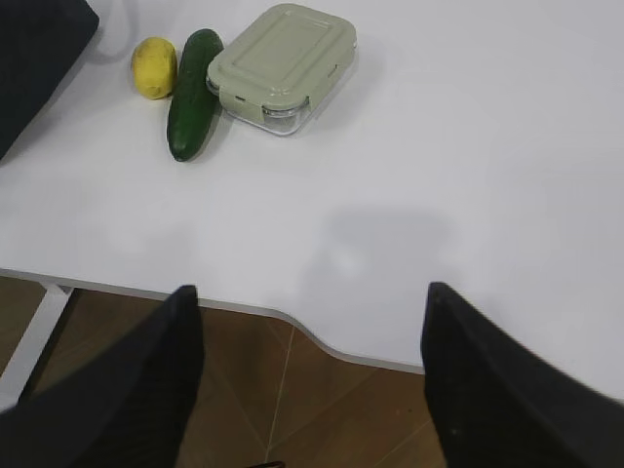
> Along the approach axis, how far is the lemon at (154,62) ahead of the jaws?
around 39.8 cm
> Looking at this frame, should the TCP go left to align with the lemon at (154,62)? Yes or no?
yes
